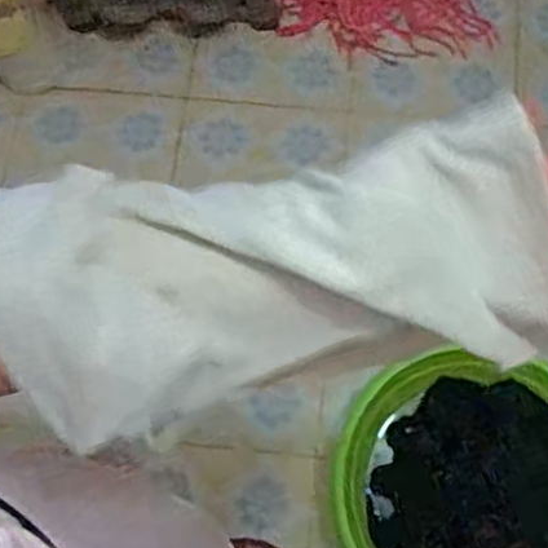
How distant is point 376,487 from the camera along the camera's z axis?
1.269 m

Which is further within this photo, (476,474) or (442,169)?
(476,474)

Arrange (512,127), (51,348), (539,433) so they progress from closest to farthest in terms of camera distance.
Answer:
(512,127) → (51,348) → (539,433)

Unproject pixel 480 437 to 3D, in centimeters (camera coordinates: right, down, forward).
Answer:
(30.8, 24.2, 123.3)

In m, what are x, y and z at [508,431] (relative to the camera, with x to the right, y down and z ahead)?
(0.348, 0.231, 1.221)

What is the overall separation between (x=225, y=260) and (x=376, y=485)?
3.155 feet

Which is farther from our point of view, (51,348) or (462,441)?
(462,441)

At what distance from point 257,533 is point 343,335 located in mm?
985

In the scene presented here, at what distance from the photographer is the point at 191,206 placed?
38.8 centimetres

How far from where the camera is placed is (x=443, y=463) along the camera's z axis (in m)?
1.244

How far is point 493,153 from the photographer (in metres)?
0.342

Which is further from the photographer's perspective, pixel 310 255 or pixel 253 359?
pixel 253 359

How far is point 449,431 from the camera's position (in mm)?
1246

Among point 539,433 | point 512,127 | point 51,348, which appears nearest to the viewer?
point 512,127

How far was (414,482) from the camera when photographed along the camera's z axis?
4.118ft

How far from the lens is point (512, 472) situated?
1.211 meters

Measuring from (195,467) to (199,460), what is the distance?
0.045 feet

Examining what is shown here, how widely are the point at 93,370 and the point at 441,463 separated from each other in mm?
962

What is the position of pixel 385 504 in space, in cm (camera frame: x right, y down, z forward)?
(16.9, 34.4, 126.2)

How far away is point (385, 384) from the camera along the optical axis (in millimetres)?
1271

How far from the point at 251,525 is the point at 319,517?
0.108 m

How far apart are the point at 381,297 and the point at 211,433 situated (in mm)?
1022

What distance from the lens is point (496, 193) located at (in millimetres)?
342
